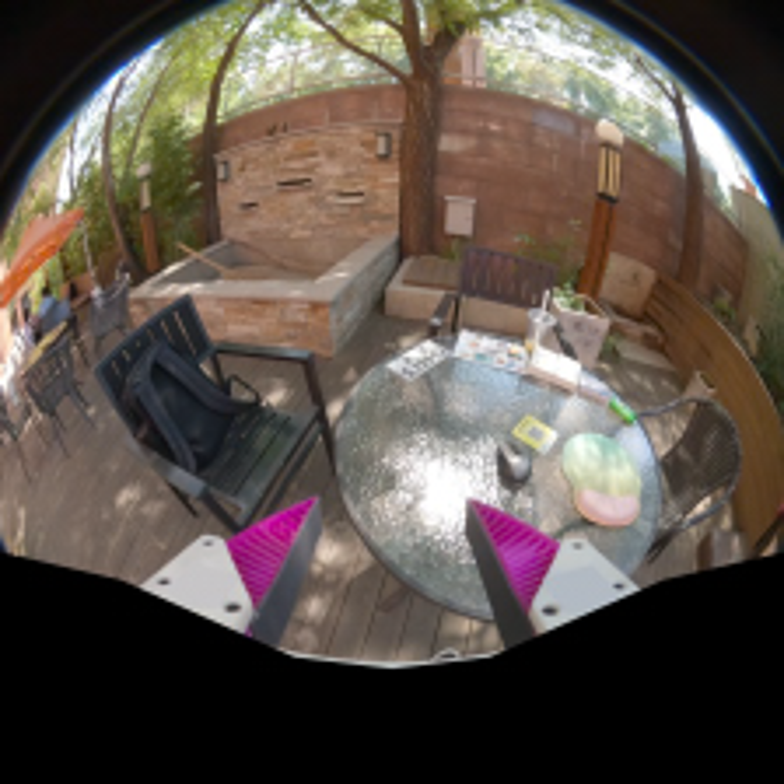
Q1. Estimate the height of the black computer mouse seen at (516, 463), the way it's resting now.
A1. I'd say 31 millimetres.

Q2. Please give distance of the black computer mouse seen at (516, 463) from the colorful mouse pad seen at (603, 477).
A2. My estimate is 224 millimetres.

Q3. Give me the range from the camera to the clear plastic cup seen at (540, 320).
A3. Roughly 812 millimetres.

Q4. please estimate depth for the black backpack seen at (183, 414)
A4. About 822 millimetres from the camera.

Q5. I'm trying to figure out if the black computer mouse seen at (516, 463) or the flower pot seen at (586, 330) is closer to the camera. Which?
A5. It's the black computer mouse.

